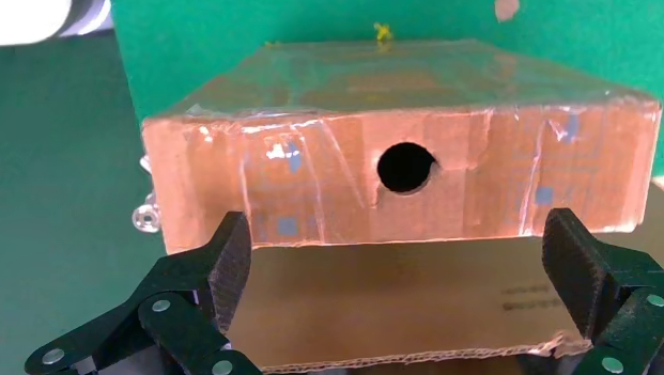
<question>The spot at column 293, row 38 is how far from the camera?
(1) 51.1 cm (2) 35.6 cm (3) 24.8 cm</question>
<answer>(2) 35.6 cm</answer>
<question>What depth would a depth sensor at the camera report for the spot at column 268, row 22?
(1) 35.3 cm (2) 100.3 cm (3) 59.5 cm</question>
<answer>(1) 35.3 cm</answer>
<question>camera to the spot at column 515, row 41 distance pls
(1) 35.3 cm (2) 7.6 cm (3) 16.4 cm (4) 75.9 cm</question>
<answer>(1) 35.3 cm</answer>
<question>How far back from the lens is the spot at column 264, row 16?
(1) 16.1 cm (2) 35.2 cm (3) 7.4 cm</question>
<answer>(2) 35.2 cm</answer>
